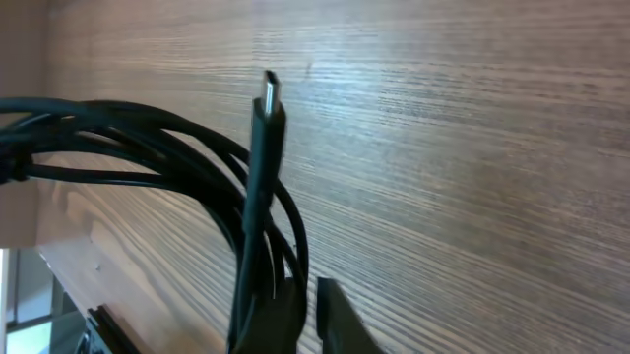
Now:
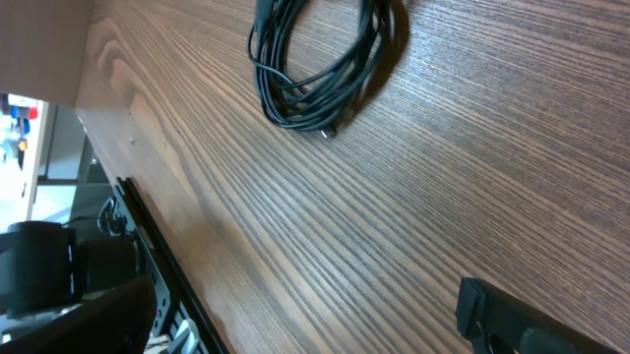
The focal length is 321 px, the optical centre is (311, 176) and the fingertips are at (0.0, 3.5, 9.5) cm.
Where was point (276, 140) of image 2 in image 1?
[225, 238]
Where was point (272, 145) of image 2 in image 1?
[223, 244]
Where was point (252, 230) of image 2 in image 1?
[226, 330]
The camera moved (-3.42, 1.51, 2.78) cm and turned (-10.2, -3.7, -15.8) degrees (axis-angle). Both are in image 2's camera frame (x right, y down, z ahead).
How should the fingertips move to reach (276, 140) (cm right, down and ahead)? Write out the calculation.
In image 1: (225, 238)
Lens distortion: small
With the camera's turn undone = (225, 238) rotated by (10.2, 3.7, 15.8) degrees = (242, 158)
Parallax in x = 242 - 276 = -34 px
Pixels from centre = 242 - 311 = -69 px
Depth = (focal length * move right - pixels from centre * move ahead) / parallax = (321 * (-3.42) - (-69) * 2.78) / (-34) = (-1097.82 - (-191.82)) / (-34) = -906 / (-34) = 26.6 cm
Right of the camera = (x - centre x) * depth / focal length = (276 - 311) * 26.6 / 321 = -2.9 cm
Down from the camera = (y - centre y) * depth / focal length = (140 - 176) * 26.6 / 321 = -3.0 cm
Offset = (right, down, depth) - fingertips = (-2.9, -3.0, 26.6) - (0.0, 3.5, 9.5) = (-2.9, -6.5, 17.1) cm
Between the fingers? no
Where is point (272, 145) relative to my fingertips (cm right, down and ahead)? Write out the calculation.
In image 1: (223, 244)
Lens distortion: small
With the camera's turn undone = (223, 244) rotated by (10.2, 3.7, 15.8) degrees = (239, 163)
Parallax in x = 239 - 272 = -33 px
Pixels from centre = 239 - 311 = -72 px
Depth = (focal length * move right - pixels from centre * move ahead) / parallax = (321 * (-3.42) - (-72) * 2.78) / (-33) = (-1097.82 - (-200.16)) / (-33) = -897.66 / (-33) = 27.2 cm
Right of the camera = (x - centre x) * depth / focal length = (272 - 311) * 27.2 / 321 = -3.3 cm
Down from the camera = (y - centre y) * depth / focal length = (145 - 176) * 27.2 / 321 = -2.6 cm
Offset = (right, down, depth) - fingertips = (-3.3, -2.6, 27.2) - (0.0, 3.5, 9.5) = (-3.3, -6.1, 17.7) cm
Between the fingers? no
